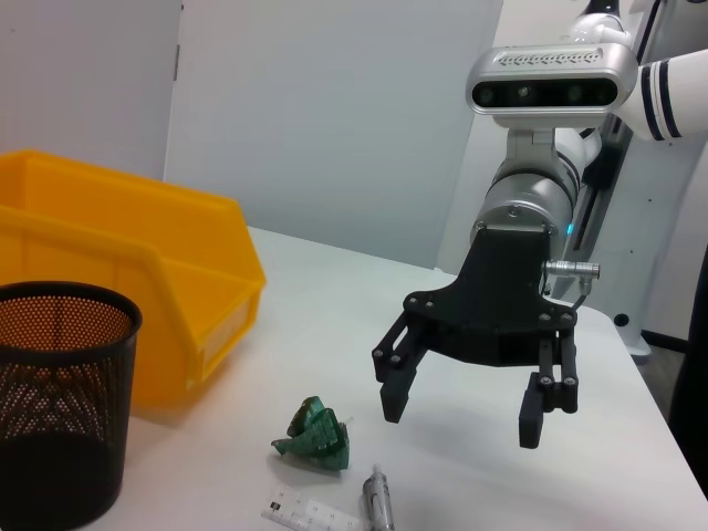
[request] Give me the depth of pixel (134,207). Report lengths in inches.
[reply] Roughly 21.3 in from the viewpoint.
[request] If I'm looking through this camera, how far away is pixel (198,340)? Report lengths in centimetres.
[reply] It's 43.1 cm away.
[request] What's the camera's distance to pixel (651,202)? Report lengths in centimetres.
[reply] 197.8 cm from the camera.
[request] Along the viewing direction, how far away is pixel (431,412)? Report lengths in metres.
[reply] About 0.524 m from the camera.
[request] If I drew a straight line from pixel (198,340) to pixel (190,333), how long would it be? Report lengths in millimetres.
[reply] Approximately 11 mm.
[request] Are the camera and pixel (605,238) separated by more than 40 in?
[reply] yes
